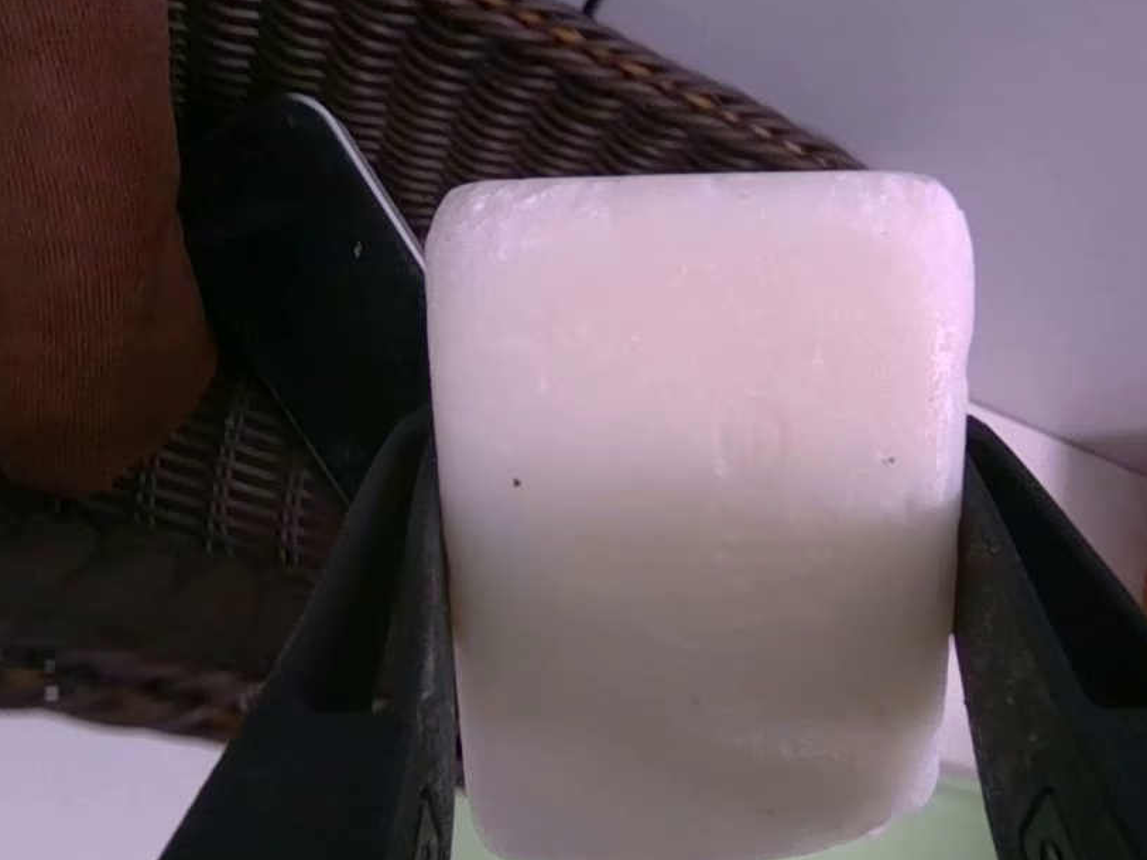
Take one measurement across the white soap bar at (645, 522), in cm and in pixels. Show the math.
Real size ≈ 5.6 cm
Edges: (445, 530), (956, 512)
Apparent size = sqrt((956 - 445)^2 + (530 - 512)^2) = 511 px
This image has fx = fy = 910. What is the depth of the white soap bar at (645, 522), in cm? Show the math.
Distance = focal length * real size / apparent size = 910 * 5.6 / 511 = 10.0 cm
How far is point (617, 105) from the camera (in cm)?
26.1
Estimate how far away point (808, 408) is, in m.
0.10
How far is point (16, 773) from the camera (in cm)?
25.6
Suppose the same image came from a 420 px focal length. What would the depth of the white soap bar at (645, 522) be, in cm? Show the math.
Distance = focal length * real size / apparent size = 420 * 5.6 / 511 = 4.6 cm
